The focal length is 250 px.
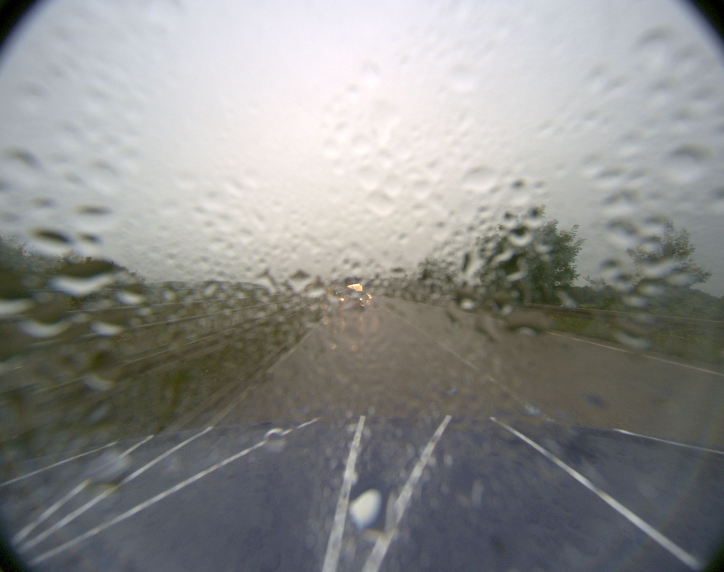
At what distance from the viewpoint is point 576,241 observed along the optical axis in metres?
13.5

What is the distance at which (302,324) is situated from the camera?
1011 centimetres

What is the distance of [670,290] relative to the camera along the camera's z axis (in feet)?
32.5

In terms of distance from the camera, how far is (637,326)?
6.09m

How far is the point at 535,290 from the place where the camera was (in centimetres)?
1408

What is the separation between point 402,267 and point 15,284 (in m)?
43.8

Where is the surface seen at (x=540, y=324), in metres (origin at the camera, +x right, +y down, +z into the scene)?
(6.33, 1.29, 9.11)

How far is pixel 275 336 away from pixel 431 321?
680 centimetres

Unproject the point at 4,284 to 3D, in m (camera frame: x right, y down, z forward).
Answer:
(-25.49, -0.32, 18.05)

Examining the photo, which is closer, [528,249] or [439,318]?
[439,318]

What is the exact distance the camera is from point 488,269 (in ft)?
52.2

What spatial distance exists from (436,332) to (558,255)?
1026 centimetres

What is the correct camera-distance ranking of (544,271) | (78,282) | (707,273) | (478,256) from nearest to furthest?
(707,273)
(544,271)
(478,256)
(78,282)

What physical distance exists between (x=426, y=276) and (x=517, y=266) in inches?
686

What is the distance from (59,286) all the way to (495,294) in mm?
33947

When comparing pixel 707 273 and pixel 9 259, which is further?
pixel 9 259

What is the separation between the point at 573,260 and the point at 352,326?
43.4ft

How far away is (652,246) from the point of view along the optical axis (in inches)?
420

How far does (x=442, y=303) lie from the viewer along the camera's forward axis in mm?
18249

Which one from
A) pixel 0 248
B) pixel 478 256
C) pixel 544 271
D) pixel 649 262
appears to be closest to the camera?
pixel 649 262

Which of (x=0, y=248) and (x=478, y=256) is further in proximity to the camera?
(x=0, y=248)

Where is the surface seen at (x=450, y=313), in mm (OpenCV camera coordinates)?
(4956, 1387, 14497)

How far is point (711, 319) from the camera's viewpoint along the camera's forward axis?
8.75 m
